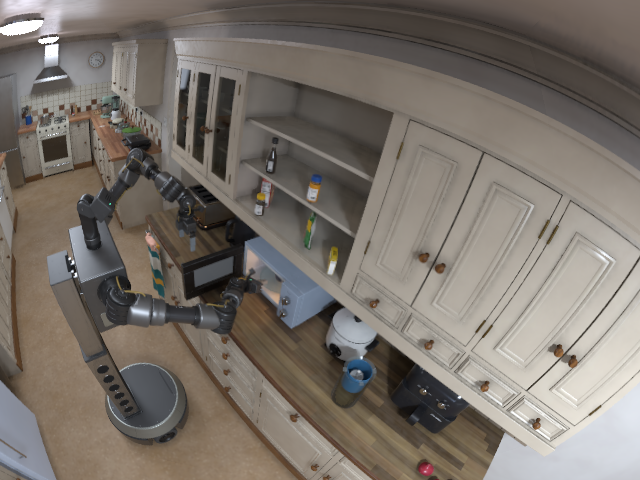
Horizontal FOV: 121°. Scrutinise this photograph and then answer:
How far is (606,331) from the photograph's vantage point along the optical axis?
0.48 m

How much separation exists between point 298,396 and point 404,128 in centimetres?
105.0

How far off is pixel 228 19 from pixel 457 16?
1549mm

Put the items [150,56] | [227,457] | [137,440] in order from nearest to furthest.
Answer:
[137,440], [227,457], [150,56]

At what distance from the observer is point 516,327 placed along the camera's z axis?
66.3 centimetres

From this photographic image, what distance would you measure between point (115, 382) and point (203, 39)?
176.9 centimetres

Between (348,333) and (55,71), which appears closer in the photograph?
(348,333)

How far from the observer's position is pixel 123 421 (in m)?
1.29

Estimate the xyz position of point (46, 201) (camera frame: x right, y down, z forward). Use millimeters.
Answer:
(-3967, -558, 3123)

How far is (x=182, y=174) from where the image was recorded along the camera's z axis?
3.59 m

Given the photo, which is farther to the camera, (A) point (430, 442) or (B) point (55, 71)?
(B) point (55, 71)

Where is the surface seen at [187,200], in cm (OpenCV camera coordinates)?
(-52.0, -15.5, 110.9)

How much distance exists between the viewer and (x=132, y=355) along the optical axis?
191.0 centimetres

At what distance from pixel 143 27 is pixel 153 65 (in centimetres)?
100.8

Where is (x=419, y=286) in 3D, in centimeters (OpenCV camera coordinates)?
(29.3, 13.7, 85.7)

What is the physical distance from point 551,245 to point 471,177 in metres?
0.26

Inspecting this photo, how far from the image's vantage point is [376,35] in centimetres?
102.5

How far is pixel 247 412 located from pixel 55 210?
3.74 metres

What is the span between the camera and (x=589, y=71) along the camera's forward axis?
511 mm

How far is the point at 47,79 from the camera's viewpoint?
9.486 ft

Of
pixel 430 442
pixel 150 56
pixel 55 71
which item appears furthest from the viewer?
pixel 55 71

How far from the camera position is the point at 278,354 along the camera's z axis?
1276 mm
